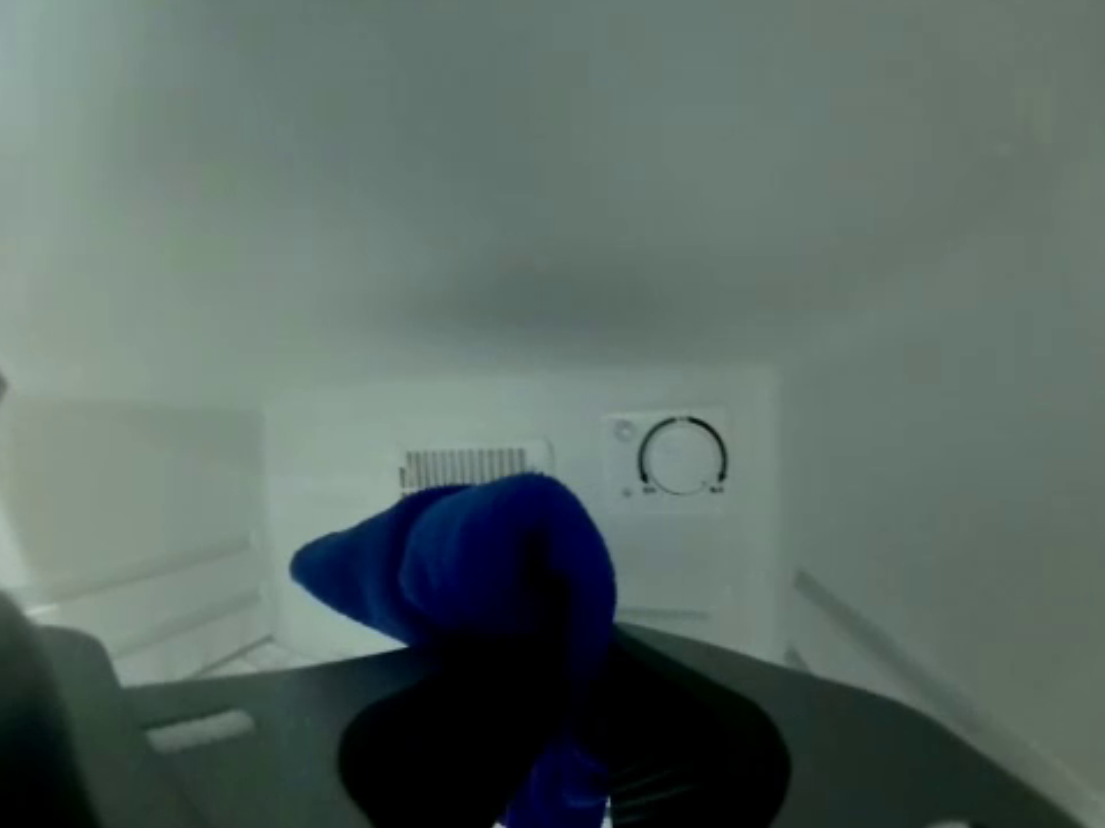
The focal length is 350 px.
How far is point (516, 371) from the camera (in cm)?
17.3
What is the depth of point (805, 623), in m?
0.134
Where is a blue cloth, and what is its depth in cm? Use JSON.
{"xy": [507, 558], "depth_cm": 7.5}
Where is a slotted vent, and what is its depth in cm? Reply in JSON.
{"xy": [424, 468], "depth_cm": 19.6}
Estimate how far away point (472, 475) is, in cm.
19.2
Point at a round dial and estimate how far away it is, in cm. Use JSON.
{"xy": [680, 459], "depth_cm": 17.3}
